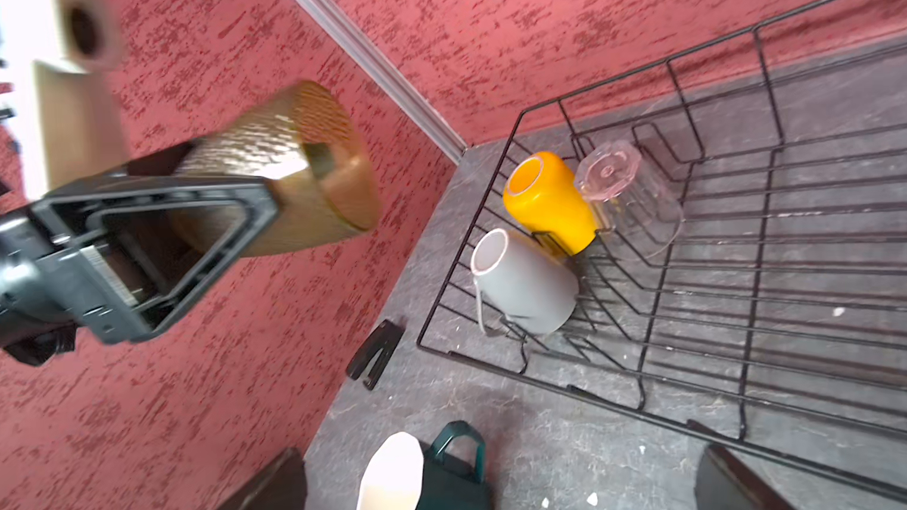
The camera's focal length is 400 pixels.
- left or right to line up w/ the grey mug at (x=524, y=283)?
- right
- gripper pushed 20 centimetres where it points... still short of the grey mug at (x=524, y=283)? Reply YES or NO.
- YES
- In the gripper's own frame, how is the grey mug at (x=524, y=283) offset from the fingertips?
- right 2.6 centimetres; down 12.2 centimetres; forward 27.8 centimetres
